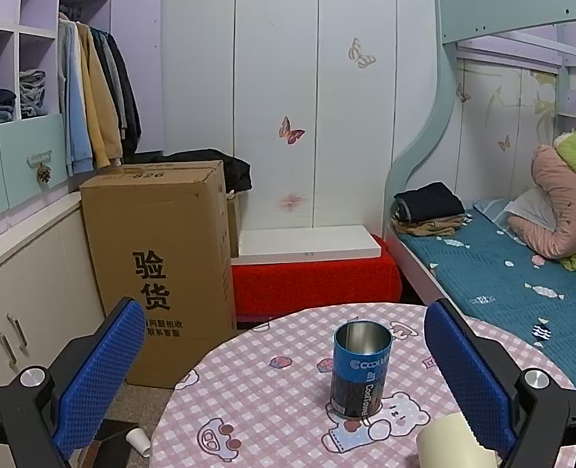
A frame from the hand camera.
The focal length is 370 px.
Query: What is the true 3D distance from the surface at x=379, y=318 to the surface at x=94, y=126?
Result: 111.3 cm
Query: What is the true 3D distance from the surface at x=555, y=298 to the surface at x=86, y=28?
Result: 200.2 cm
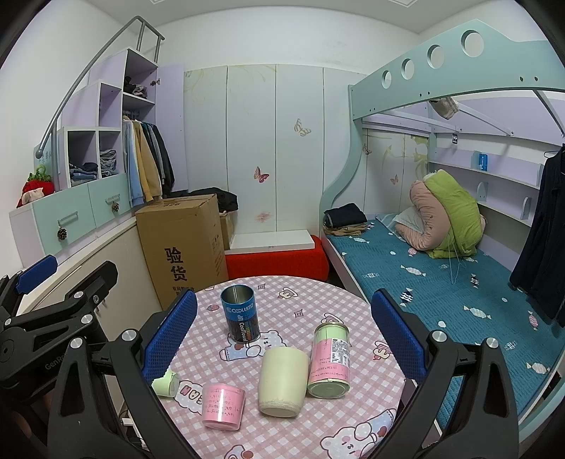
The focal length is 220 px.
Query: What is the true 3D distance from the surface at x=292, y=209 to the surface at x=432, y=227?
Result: 114.2 cm
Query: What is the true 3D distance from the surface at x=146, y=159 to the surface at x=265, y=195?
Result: 99.3 cm
